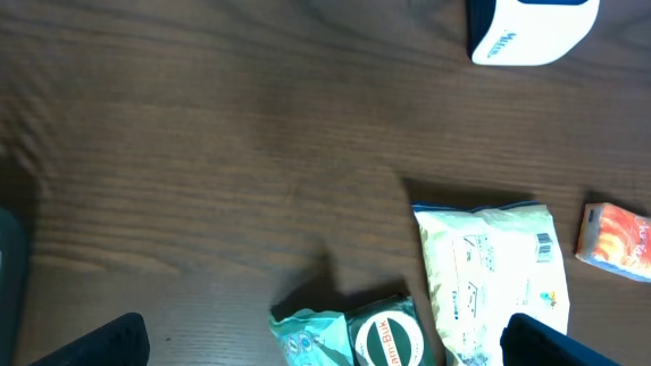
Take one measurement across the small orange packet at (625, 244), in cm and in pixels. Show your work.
Physical size ~ 5.2 cm
Opposite edges: (616, 272), (635, 215)
Apparent size = sqrt((635 - 616)**2 + (272 - 215)**2) = 60 px
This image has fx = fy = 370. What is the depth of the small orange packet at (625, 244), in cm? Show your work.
Distance from the camera = focal length * physical size / apparent size = 370 * 5.2 / 60 = 32.1 cm
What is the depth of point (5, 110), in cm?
30.2
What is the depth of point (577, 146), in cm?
35.1
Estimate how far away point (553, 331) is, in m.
0.079
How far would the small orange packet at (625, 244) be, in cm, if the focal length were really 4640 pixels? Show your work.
Distance from the camera = focal length * physical size / apparent size = 4640 * 5.2 / 60 = 402.1 cm
